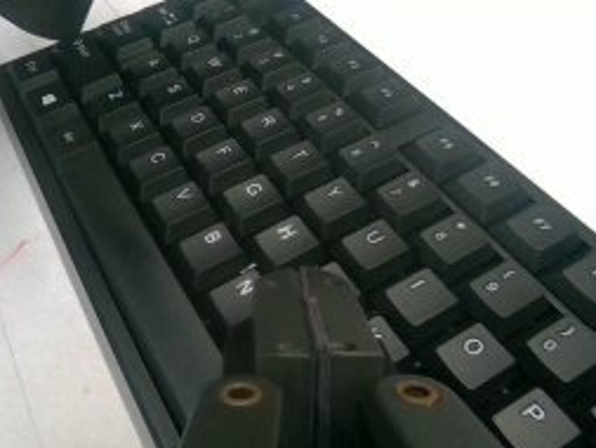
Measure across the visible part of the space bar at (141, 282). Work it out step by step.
Physical size ≈ 1.6 cm
Endpoints: (114, 296), (169, 268)
Size in the image = √((169 − 114)² + (296 − 268)²) = 62 px
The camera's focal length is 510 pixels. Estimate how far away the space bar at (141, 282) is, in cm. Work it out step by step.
Distance = focal length × physical size / size in the image = 510 × 1.6 / 62 = 13.2 cm
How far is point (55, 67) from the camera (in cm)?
19.7
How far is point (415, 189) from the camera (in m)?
0.15
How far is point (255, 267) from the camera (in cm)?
14.2
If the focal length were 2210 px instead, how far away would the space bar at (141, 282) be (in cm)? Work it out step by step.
Distance = focal length × physical size / size in the image = 2210 × 1.6 / 62 = 57.0 cm
